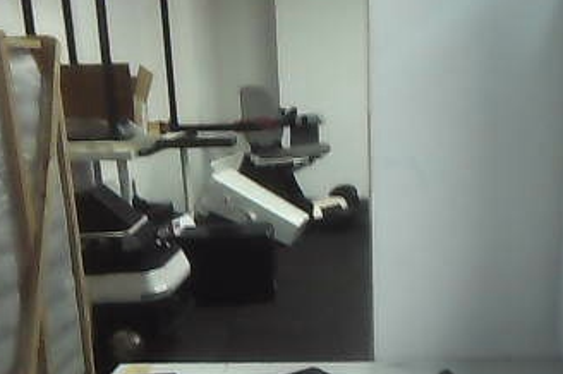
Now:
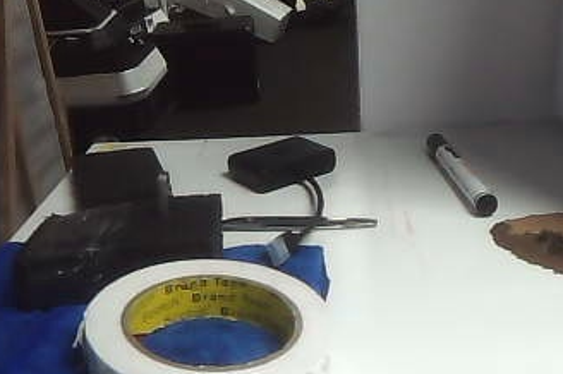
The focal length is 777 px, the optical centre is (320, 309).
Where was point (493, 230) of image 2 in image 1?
out of view
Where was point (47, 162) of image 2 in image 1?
[67, 355]
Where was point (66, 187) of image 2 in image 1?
out of view
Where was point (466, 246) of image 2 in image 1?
out of view
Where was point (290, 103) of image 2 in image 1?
[305, 303]
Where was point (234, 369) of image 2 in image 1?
out of view
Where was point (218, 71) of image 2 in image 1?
[238, 271]
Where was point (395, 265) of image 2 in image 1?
out of view
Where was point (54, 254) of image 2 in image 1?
out of view
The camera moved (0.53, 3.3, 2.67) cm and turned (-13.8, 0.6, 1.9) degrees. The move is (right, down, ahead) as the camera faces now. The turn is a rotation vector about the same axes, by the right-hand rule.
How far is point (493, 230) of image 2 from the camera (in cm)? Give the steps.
In image 1: out of view, so can't triangulate
Depth by eye ≈ 52.8 cm
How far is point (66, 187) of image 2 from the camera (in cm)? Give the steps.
In image 1: out of view, so can't triangulate
Depth by eye ≈ 64.7 cm
